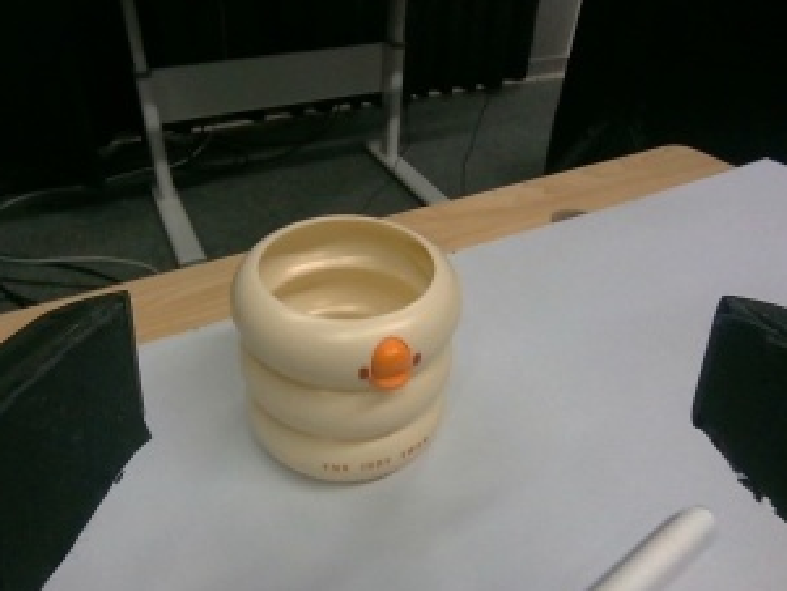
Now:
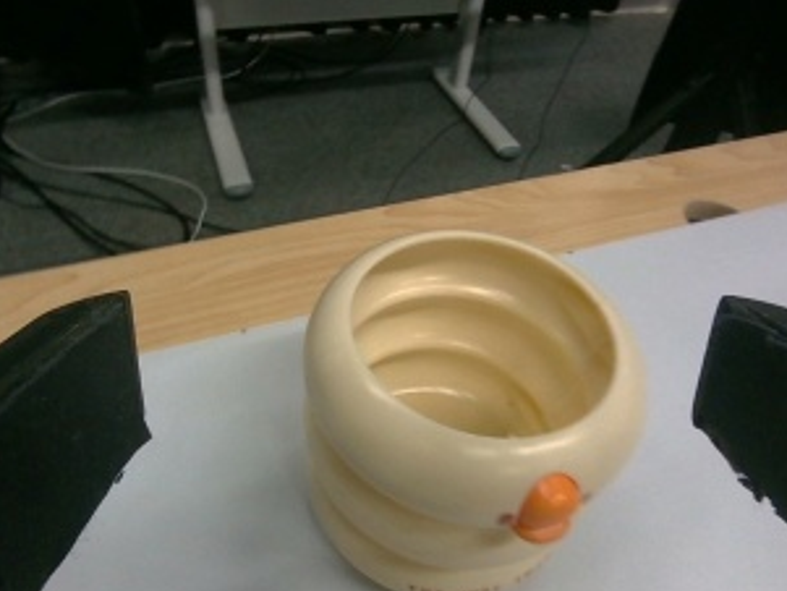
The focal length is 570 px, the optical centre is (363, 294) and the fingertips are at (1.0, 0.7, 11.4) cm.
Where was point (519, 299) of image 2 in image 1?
[377, 259]
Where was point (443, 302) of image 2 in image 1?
[331, 275]
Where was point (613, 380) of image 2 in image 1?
[431, 283]
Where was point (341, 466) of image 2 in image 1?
[262, 368]
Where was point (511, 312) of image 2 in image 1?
[378, 272]
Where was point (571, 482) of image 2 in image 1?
[401, 343]
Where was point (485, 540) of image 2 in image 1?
[364, 405]
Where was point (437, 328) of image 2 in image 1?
[332, 297]
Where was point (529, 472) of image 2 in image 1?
[373, 337]
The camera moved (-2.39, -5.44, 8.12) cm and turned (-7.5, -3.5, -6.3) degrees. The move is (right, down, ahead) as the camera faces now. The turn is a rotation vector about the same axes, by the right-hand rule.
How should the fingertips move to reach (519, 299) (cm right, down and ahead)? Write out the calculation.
In image 1: (377, 259)
Lens distortion: small
With the camera's turn undone = (377, 259) rotated by (7.5, 3.5, 6.3) degrees = (420, 187)
Parallax in y = 187 - 299 = -112 px
Pixels from centre = 187 - 294 = -107 px
Depth = (focal length * move down - pixels from centre * move ahead) / parallax = (570 * (-5.44) - (-107) * 8.12) / (-112) = (-3100.8 - (-868.84)) / (-112) = -2231.96 / (-112) = 19.9 cm
Right of the camera = (x - centre x) * depth / focal length = (519 - 363) * 19.9 / 570 = 5.4 cm
Down from the camera = (y - centre y) * depth / focal length = (299 - 294) * 19.9 / 570 = 0.2 cm
From the fingertips = (right, down, depth) - fingertips = (5.4, 0.2, 19.9) - (1.0, 0.7, 11.4) = (4.4, -0.5, 8.5) cm
Between the fingers? no
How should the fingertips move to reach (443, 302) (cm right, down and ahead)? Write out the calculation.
In image 1: (331, 275)
Lens distortion: small
With the camera's turn undone = (331, 275) rotated by (7.5, 3.5, 6.3) degrees = (372, 198)
Parallax in y = 198 - 302 = -104 px
Pixels from centre = 198 - 294 = -96 px
Depth = (focal length * move down - pixels from centre * move ahead) / parallax = (570 * (-5.44) - (-96) * 8.12) / (-104) = (-3100.8 - (-779.52)) / (-104) = -2321.28 / (-104) = 22.3 cm
Right of the camera = (x - centre x) * depth / focal length = (443 - 363) * 22.3 / 570 = 3.1 cm
Down from the camera = (y - centre y) * depth / focal length = (302 - 294) * 22.3 / 570 = 0.3 cm
From the fingertips = (right, down, depth) - fingertips = (3.1, 0.3, 22.3) - (1.0, 0.7, 11.4) = (2.1, -0.4, 10.9) cm
Between the fingers? no
